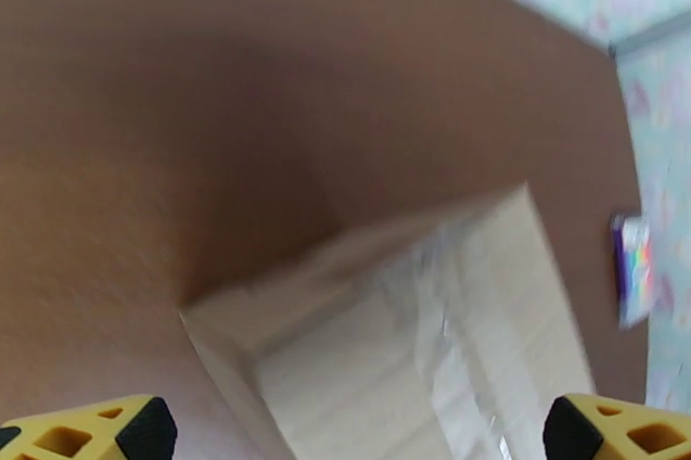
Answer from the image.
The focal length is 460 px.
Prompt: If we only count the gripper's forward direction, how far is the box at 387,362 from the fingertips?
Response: 40 mm

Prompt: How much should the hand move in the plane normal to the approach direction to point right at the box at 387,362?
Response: right: 6 mm and down: 25 mm

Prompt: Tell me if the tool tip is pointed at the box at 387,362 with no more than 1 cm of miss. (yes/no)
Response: no

